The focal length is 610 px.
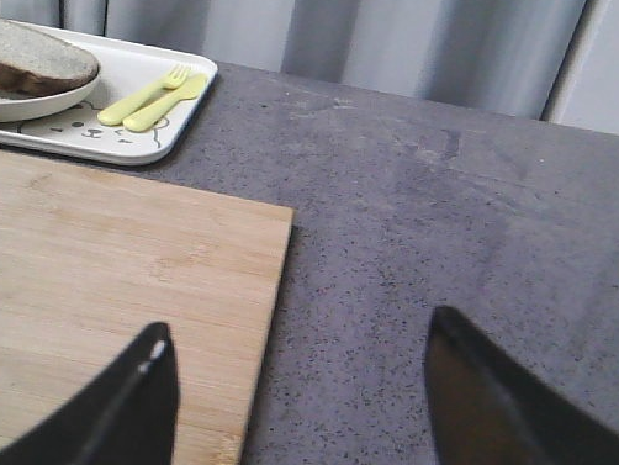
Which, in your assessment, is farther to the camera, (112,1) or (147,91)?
(112,1)

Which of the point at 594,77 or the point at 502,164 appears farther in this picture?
the point at 594,77

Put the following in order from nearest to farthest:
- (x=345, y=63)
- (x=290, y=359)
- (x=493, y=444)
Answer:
(x=493, y=444) → (x=290, y=359) → (x=345, y=63)

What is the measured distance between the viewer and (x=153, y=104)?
1.885 feet

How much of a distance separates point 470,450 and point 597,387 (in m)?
0.334

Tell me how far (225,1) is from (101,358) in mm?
562

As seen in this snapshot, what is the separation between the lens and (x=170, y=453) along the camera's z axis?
8.4 centimetres

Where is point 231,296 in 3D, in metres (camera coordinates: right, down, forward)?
(-0.045, 0.037, 0.349)

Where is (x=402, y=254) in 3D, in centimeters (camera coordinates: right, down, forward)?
(6.8, 1.6, 44.8)

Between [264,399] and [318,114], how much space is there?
1.315 feet

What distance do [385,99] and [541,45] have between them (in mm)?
192

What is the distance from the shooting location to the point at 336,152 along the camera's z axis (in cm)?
57.6

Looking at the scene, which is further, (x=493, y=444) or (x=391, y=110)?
(x=391, y=110)

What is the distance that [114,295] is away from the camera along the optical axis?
13.09 inches

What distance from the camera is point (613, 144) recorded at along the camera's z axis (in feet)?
2.339

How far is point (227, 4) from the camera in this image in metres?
0.737

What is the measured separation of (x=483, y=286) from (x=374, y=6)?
42.1cm

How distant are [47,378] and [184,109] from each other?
0.363 metres

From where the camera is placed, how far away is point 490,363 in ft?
0.302

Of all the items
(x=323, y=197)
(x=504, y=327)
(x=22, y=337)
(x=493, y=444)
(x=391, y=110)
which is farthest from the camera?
(x=391, y=110)

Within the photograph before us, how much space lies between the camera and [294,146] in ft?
1.881

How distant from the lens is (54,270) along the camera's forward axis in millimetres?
341

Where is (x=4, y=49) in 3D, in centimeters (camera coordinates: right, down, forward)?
(-25.4, -15.2, 49.5)
